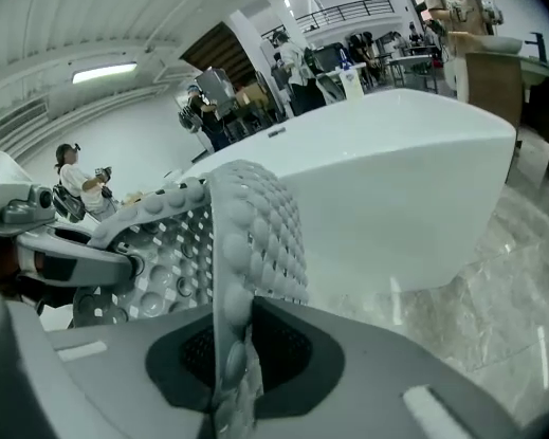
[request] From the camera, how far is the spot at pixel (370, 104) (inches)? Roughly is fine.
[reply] Depth: 25 inches.
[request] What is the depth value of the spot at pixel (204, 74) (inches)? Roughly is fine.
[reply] Looks like 96 inches.
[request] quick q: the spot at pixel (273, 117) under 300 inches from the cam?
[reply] yes
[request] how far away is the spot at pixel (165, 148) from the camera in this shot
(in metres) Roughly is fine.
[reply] Close to 3.21 metres.
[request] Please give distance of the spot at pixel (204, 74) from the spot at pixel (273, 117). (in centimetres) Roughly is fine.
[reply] Looks like 174 centimetres.
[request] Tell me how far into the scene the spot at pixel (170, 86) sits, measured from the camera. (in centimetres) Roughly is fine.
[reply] Approximately 317 centimetres.
